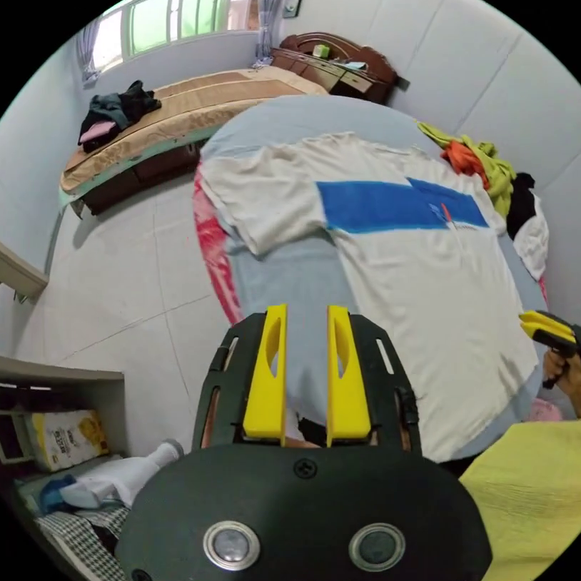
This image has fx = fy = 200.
Between the surface at (404,316) and the surface at (133,323), the one lying at greater depth is the surface at (133,323).
Relative to the camera, the surface at (211,165) sits at a depth of 349 mm.
The distance between the lens and the surface at (320,354) is 255 mm.
In camera coordinates, the surface at (370,387) has a depth of 68 mm.
Seen from the camera, the surface at (235,292) lies at a depth of 272 mm.
